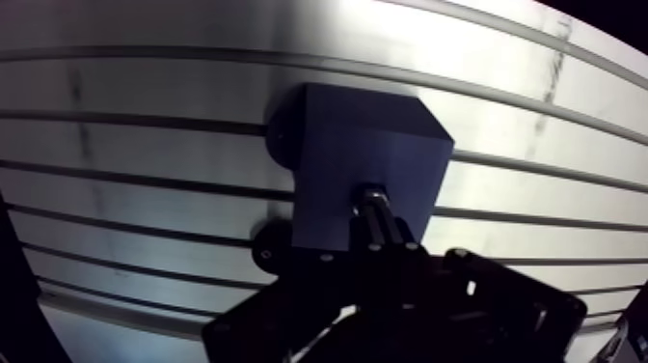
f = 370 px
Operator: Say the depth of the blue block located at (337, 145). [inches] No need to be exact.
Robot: It's about 7 in away.
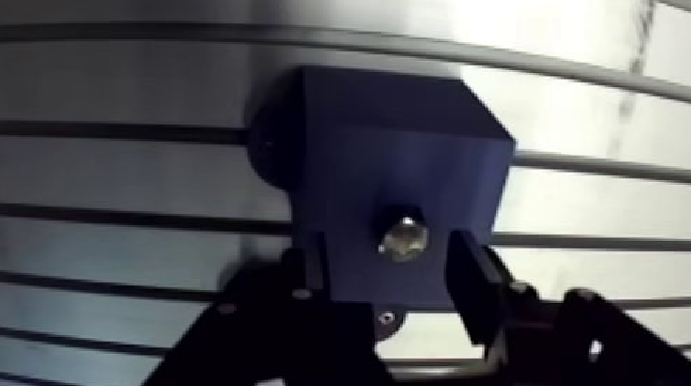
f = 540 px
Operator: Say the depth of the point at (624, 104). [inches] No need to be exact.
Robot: It's about 10 in away.
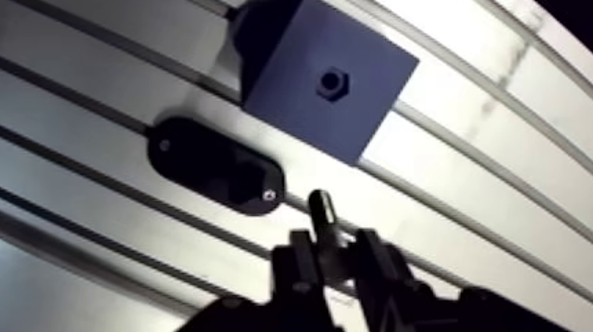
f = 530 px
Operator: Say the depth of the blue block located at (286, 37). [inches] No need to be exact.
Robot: It's about 11 in away.
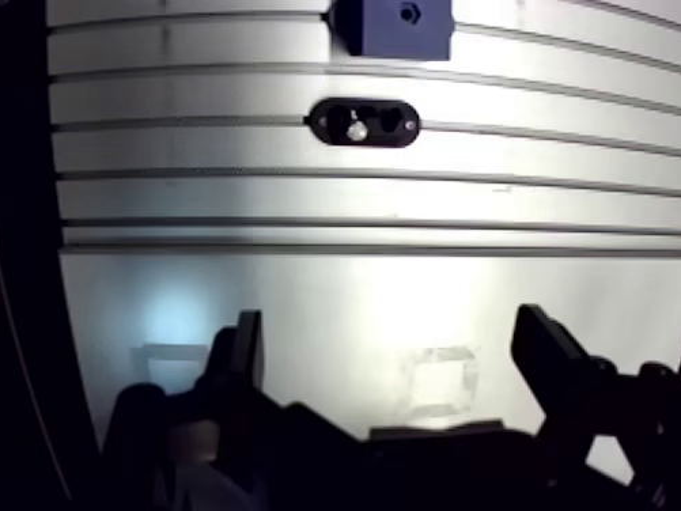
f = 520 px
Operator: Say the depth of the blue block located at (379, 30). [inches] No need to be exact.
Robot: It's about 15 in away.
